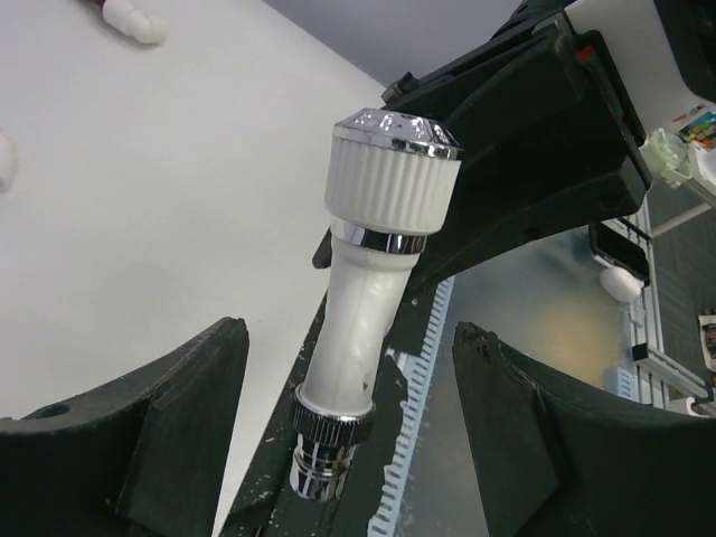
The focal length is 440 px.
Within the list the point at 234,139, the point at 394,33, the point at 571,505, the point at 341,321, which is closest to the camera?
the point at 571,505

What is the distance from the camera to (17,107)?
1.475ft

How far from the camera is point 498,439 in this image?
0.098 meters

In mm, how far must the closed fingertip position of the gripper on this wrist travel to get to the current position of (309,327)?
357

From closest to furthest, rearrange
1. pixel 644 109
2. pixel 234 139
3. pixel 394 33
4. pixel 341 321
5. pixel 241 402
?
pixel 341 321 → pixel 644 109 → pixel 241 402 → pixel 234 139 → pixel 394 33

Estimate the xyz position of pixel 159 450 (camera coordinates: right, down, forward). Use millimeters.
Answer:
(-36, 32, 78)

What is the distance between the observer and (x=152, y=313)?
1.397 feet

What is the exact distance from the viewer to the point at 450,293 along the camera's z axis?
2.038ft

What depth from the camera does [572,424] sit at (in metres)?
0.066

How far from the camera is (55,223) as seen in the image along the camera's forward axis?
0.419 m

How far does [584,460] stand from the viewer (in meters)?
0.063

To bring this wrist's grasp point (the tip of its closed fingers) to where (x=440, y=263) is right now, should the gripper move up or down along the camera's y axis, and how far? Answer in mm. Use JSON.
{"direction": "up", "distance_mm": 21}

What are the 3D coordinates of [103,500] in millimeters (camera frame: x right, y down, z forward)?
(-37, 33, 63)

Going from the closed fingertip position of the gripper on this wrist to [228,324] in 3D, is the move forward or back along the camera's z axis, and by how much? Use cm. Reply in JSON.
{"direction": "back", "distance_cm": 1.8}

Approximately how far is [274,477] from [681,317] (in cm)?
250.8

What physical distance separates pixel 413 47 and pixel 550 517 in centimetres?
81.2

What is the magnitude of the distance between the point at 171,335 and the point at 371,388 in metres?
0.359

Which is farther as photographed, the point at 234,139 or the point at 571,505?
the point at 234,139

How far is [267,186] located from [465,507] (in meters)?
0.444

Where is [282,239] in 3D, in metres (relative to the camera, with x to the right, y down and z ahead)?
(-0.093, -0.037, 0.531)

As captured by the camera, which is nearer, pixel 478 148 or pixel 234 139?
pixel 478 148

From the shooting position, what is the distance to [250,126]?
0.583m

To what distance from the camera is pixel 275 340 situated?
18.66 inches

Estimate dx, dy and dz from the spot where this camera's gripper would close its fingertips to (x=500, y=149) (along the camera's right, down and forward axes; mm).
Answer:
(64, -70, 37)

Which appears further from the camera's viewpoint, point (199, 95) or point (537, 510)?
point (199, 95)

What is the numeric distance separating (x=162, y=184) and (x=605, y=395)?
50.2 centimetres

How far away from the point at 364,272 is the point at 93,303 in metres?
0.377
